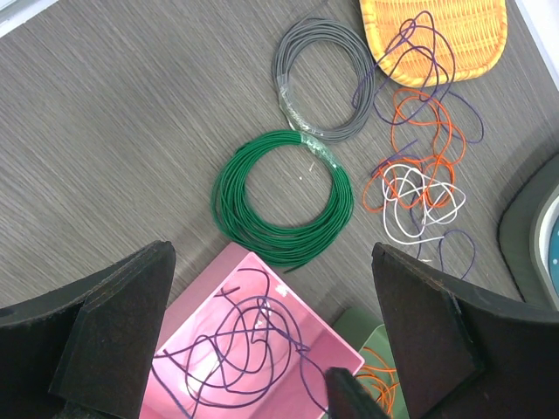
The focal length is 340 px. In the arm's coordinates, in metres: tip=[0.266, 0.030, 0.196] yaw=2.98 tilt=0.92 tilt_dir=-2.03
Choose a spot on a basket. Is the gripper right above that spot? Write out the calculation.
Basket: pixel (472, 25)
Going straight down, the gripper lands at: (203, 228)
Error right in the picture ~ 0.311 m
Error up in the picture ~ 0.234 m
Picture right, in the arm's axes = (cos(yaw), sin(yaw)) = (cos(2.98), sin(2.98)) = (-0.987, 0.161)
Picture up, in the arm's axes = (-sin(yaw), cos(yaw)) = (-0.161, -0.987)
Move = error right * picture right + error up * picture up = 0.311 * (-0.987, 0.161) + 0.234 * (-0.161, -0.987) = (-0.345, -0.181) m
Target = tip + move = (0.266, 0.030) + (-0.345, -0.181) = (-0.079, -0.151) m
Distance to move = sqrt((-0.345)**2 + (-0.181)**2) = 0.390 m
Lined up (within 0.02 m)? 0.390 >= 0.02, so no
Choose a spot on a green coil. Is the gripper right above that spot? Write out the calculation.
Green coil: pixel (284, 246)
Going straight down, the gripper lands at: (203, 228)
Error right in the picture ~ 0.078 m
Error up in the picture ~ -0.020 m
Picture right, in the arm's axes = (cos(yaw), sin(yaw)) = (cos(2.98), sin(2.98)) = (-0.987, 0.161)
Picture up, in the arm's axes = (-sin(yaw), cos(yaw)) = (-0.161, -0.987)
Move = error right * picture right + error up * picture up = 0.078 * (-0.987, 0.161) + (-0.020) * (-0.161, -0.987) = (-0.074, 0.032) m
Target = tip + move = (0.266, 0.030) + (-0.074, 0.032) = (0.192, 0.062) m
Distance to move = sqrt((-0.074)**2 + 0.032**2) = 0.081 m
Lined up (within 0.02 m)? 0.081 >= 0.02, so no
